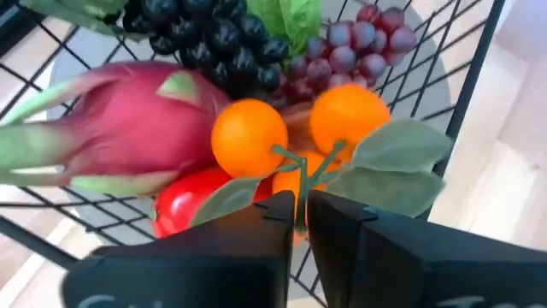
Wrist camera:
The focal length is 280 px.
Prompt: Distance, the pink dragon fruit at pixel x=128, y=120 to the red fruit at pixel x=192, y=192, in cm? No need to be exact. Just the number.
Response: 4

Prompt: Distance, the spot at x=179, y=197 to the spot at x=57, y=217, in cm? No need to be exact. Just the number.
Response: 16

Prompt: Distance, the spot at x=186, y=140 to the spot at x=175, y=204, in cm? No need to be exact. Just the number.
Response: 3

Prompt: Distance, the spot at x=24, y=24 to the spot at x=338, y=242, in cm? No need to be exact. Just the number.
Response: 34

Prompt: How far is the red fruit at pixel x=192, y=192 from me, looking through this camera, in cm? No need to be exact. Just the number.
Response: 13

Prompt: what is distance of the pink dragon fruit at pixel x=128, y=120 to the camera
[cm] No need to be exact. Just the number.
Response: 12

